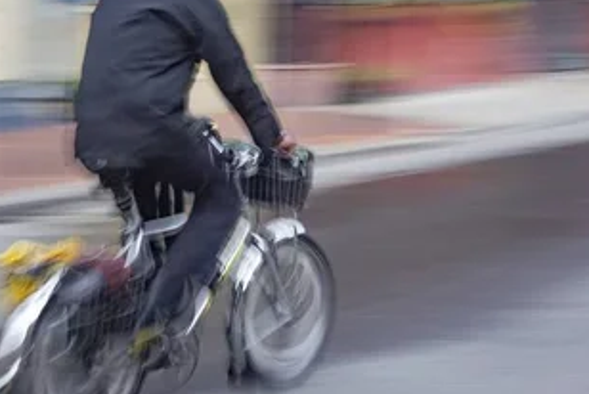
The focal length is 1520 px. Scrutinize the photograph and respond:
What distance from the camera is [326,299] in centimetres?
615

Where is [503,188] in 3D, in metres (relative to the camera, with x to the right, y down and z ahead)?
(1.47, -0.06, 10.75)

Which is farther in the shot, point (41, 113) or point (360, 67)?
point (360, 67)

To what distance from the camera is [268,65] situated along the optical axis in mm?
15185

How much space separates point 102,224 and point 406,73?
761 centimetres

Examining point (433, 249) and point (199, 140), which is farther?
point (433, 249)

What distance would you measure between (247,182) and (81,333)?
92cm

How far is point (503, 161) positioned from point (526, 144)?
1.12m

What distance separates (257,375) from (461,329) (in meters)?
1.31

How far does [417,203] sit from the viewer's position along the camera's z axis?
10.1 meters

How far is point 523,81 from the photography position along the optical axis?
1780 centimetres

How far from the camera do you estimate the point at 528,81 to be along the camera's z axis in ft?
58.5

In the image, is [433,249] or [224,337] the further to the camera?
[433,249]

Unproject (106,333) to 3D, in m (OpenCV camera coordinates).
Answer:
(-0.64, 0.46, 5.14)

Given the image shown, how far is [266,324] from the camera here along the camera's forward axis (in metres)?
5.80

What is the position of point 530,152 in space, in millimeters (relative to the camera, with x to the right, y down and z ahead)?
(1961, -374, 12696)

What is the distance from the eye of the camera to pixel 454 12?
17176 mm

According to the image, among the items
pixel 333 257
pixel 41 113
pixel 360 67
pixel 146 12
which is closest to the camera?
pixel 146 12

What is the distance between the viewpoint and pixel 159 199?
544cm

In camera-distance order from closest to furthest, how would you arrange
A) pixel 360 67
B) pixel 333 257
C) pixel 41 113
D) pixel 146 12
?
1. pixel 146 12
2. pixel 333 257
3. pixel 41 113
4. pixel 360 67

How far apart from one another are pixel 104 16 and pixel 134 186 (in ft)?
2.01

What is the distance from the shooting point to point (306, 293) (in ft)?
19.8

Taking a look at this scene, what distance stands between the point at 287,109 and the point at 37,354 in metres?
9.90
